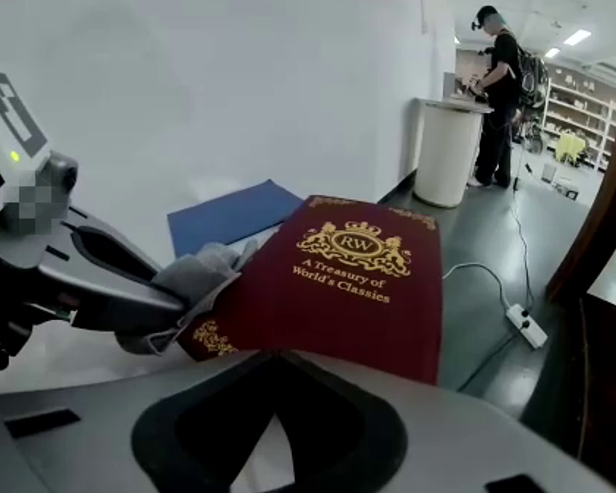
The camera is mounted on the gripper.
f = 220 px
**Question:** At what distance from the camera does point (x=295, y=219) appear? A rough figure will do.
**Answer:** The distance from the camera to point (x=295, y=219) comes out to 24 centimetres.

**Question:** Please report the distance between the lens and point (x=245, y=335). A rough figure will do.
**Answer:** Point (x=245, y=335) sits 14 centimetres from the camera.

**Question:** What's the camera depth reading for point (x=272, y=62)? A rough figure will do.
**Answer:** The camera sees point (x=272, y=62) at a depth of 53 centimetres.

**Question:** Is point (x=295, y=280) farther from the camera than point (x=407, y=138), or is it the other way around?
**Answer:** Of point (x=295, y=280) and point (x=407, y=138), the one farther from the camera is point (x=407, y=138).

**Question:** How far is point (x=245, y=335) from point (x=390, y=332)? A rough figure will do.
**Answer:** The 3D distance between point (x=245, y=335) and point (x=390, y=332) comes to 10 centimetres.

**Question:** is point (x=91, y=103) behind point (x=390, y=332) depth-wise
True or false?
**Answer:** True

